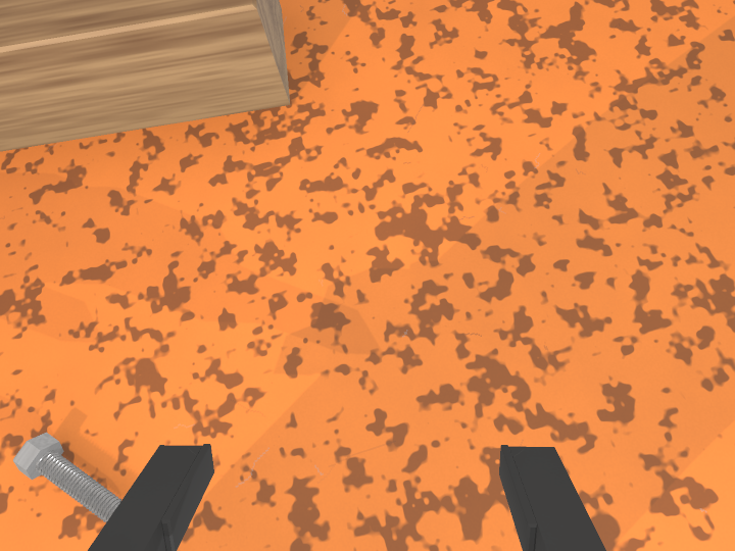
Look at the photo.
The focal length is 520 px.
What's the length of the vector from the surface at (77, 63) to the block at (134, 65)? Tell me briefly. ~2.0 centimeters
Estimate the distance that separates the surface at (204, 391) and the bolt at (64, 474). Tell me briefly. Estimated: 5.1 centimeters.
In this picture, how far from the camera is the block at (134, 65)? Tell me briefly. 19.5 centimeters from the camera.
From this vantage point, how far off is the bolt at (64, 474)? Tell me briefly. Approximately 17.3 centimeters.
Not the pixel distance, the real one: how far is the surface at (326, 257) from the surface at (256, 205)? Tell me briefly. approx 3.8 centimeters
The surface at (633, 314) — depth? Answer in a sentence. The depth is 18.4 centimeters.
